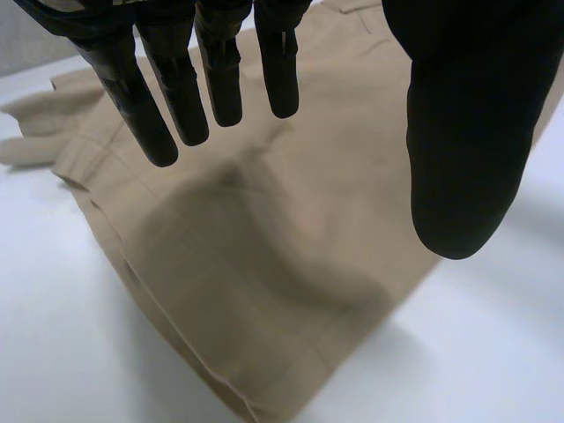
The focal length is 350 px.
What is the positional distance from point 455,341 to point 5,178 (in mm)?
523

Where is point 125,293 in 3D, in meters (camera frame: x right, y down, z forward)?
(-0.146, 0.074, 0.319)

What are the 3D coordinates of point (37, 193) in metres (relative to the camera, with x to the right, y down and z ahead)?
(-0.292, -0.025, 0.408)

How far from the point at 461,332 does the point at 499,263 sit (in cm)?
8.2

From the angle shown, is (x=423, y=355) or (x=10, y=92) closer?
(x=423, y=355)

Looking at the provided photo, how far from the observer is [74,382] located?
0.886 feet

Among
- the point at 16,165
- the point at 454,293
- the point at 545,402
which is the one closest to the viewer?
the point at 545,402

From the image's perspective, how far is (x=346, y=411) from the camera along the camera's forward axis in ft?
0.796

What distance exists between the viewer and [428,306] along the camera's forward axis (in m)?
0.292

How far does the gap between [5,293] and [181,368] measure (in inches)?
7.45

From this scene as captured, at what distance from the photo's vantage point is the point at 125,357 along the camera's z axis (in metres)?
0.280

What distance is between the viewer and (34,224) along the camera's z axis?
376mm

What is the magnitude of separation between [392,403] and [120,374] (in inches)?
8.23

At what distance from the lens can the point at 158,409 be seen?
253mm

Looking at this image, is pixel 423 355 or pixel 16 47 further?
pixel 16 47

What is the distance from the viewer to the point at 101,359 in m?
0.279

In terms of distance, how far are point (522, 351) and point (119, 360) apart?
0.315m

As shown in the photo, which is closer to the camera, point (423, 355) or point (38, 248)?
point (423, 355)

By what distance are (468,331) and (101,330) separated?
1.010 ft

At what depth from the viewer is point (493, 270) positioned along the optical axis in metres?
0.310

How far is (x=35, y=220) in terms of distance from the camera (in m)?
0.379

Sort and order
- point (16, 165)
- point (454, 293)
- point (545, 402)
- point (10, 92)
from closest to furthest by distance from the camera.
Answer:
point (545, 402), point (454, 293), point (16, 165), point (10, 92)

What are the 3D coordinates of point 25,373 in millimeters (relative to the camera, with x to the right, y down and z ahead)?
(-206, 127, 275)
